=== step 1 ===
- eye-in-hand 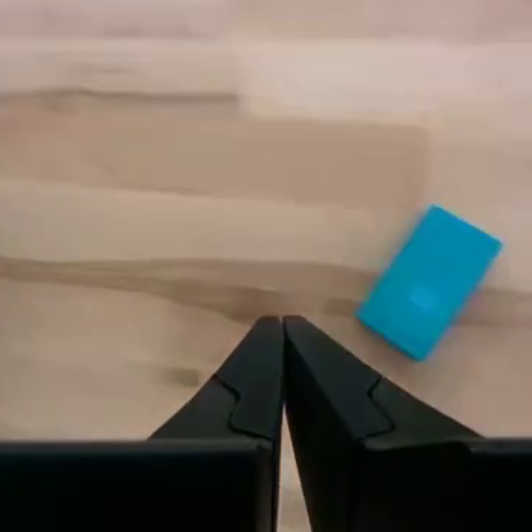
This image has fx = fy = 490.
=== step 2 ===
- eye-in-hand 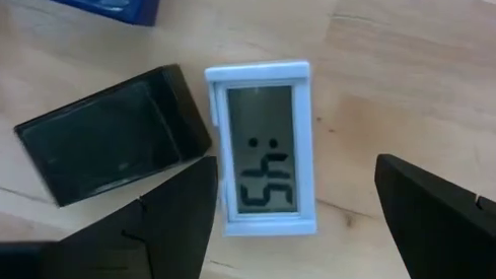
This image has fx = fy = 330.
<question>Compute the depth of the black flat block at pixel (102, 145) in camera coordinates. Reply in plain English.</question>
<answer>Measured from the camera, the black flat block at pixel (102, 145) is 117 millimeters away.</answer>
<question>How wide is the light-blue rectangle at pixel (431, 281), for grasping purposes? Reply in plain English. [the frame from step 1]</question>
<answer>The true width of the light-blue rectangle at pixel (431, 281) is 37 millimeters.</answer>
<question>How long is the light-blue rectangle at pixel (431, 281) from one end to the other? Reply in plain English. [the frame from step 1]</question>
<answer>Tip to tip, the light-blue rectangle at pixel (431, 281) measures about 63 millimeters.</answer>
